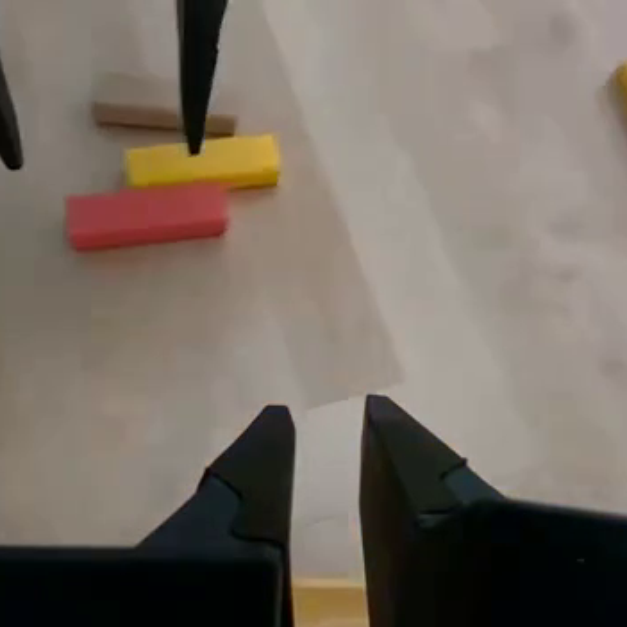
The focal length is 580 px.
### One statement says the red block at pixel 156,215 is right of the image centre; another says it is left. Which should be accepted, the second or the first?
the second

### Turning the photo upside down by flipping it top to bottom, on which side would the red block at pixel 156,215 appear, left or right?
left

